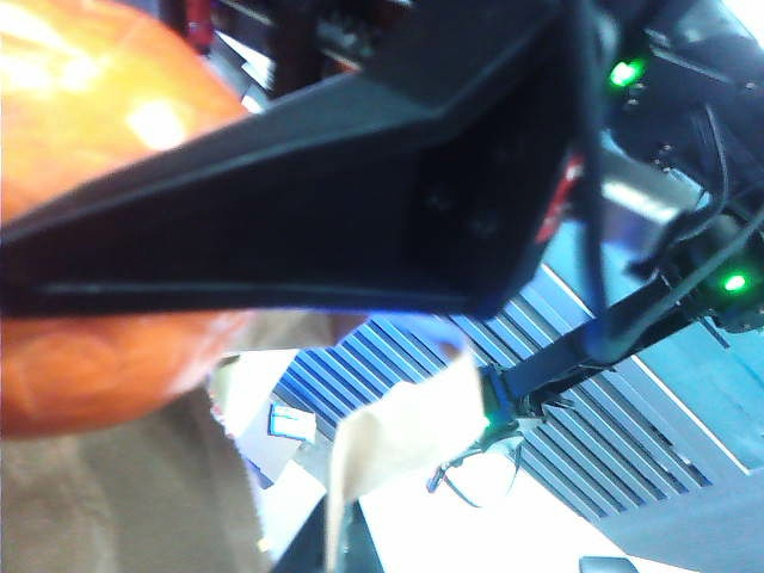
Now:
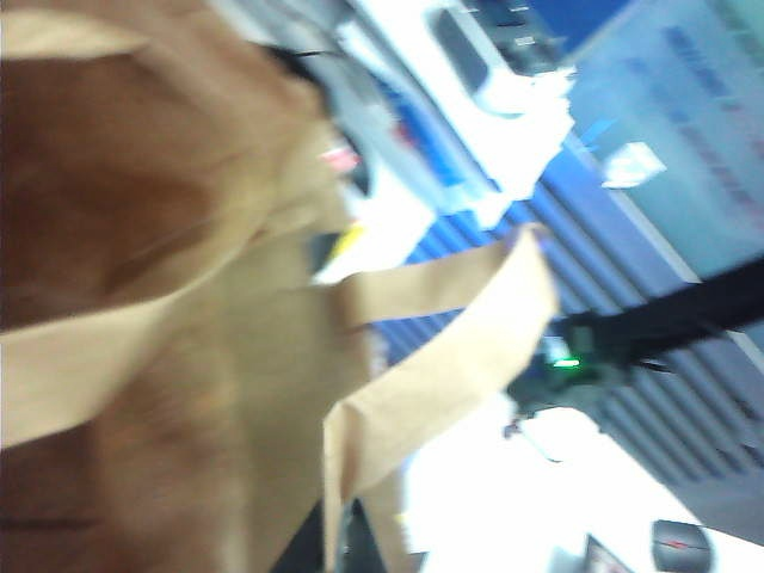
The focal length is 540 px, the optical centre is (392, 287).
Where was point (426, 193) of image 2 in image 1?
hidden
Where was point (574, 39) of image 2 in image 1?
hidden
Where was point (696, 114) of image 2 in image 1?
hidden
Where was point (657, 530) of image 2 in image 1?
[581, 566]
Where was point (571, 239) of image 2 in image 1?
hidden
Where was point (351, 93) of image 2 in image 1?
hidden
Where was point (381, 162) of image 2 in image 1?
hidden
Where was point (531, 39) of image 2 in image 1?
hidden
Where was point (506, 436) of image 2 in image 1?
[432, 488]
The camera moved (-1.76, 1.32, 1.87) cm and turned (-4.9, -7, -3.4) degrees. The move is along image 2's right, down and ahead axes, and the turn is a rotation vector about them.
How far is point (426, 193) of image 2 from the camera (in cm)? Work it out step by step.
In image 1: hidden, so can't triangulate
Depth by eye ~ 69.8 cm
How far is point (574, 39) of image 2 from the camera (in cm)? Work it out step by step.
In image 1: hidden, so can't triangulate
Depth by eye ~ 77.1 cm
